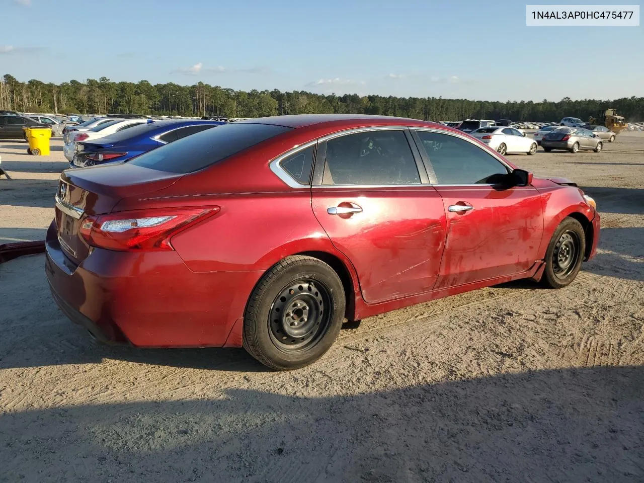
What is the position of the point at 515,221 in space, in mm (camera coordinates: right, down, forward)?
(1673, -172, 4520)

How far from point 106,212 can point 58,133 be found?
119 feet

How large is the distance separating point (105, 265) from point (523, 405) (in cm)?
256

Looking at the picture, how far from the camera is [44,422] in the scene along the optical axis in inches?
111

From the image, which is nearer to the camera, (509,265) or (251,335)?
(251,335)

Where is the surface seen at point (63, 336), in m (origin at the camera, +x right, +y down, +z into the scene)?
(-1.92, 0.70, 3.88)

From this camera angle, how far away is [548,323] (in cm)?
436

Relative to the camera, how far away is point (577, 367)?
3617 millimetres

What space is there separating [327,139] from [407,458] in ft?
6.95

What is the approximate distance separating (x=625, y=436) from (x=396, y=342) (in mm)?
1583

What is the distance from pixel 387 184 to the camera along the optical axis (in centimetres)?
385

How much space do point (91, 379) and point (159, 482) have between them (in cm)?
119

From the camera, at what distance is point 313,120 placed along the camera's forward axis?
390 cm

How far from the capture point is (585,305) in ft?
15.8

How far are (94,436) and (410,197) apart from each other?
8.37ft

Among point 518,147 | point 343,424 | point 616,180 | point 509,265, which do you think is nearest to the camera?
point 343,424

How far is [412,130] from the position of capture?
4.16m

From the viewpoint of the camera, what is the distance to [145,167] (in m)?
3.67

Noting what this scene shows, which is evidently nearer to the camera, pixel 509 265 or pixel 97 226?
pixel 97 226

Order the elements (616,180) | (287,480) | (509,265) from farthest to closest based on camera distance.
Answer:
(616,180)
(509,265)
(287,480)

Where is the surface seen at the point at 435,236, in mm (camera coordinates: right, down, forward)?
(866, -40, 3973)

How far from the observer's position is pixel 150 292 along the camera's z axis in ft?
9.61

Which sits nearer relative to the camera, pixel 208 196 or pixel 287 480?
pixel 287 480
